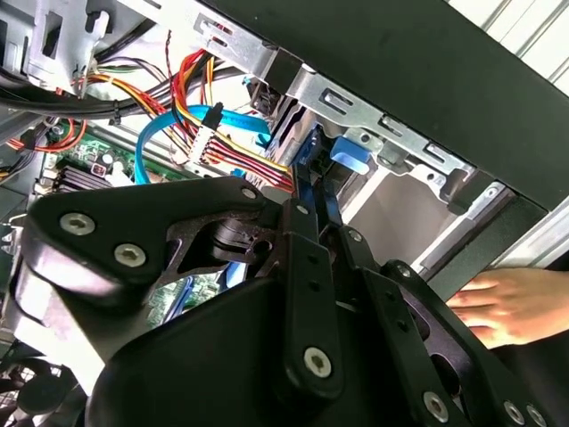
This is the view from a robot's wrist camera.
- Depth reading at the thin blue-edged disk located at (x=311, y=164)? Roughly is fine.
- The camera sees the thin blue-edged disk located at (x=311, y=164) at a depth of 16 cm.
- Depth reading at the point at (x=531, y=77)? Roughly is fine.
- The camera sees the point at (x=531, y=77) at a depth of 12 cm.
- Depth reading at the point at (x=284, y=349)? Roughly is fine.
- The camera sees the point at (x=284, y=349) at a depth of 6 cm.
